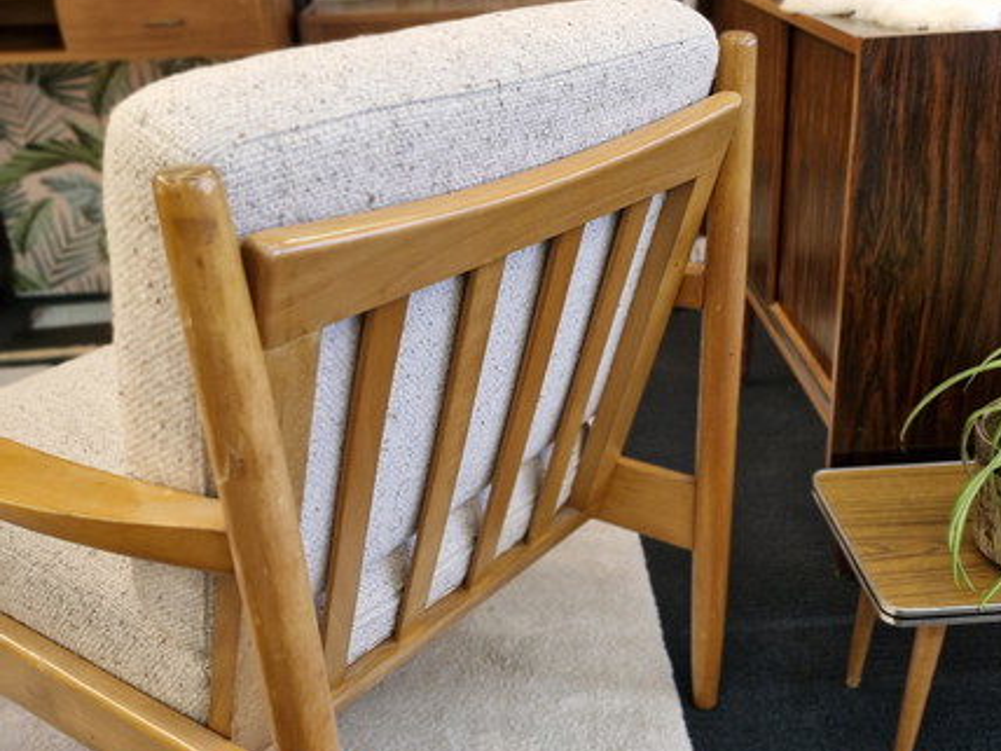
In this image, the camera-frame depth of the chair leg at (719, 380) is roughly 1.619 meters.
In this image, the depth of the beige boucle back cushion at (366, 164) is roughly 1.094 meters.
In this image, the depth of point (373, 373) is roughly 1.185 meters.
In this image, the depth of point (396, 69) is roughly 1.121 meters.
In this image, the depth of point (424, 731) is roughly 1.762 meters.
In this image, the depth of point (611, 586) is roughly 2.030 meters.
